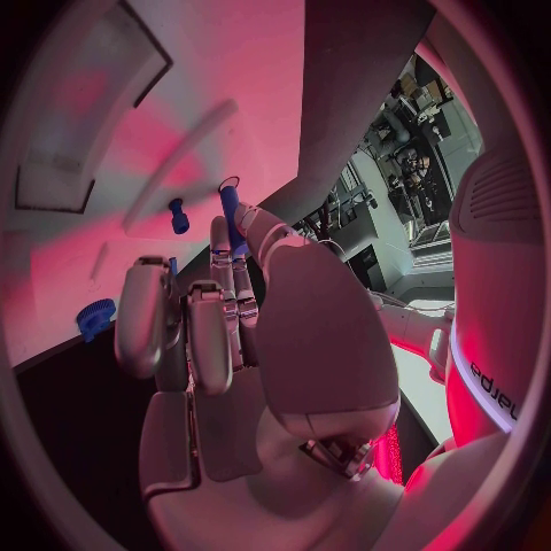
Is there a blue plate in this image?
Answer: No.
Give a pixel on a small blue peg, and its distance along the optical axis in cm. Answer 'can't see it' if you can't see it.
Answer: (230, 208), 12.5 cm
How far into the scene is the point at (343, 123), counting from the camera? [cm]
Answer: The range from the camera to the point at (343, 123) is 14.6 cm.
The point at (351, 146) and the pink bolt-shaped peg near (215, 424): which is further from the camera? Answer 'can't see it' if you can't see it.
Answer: can't see it
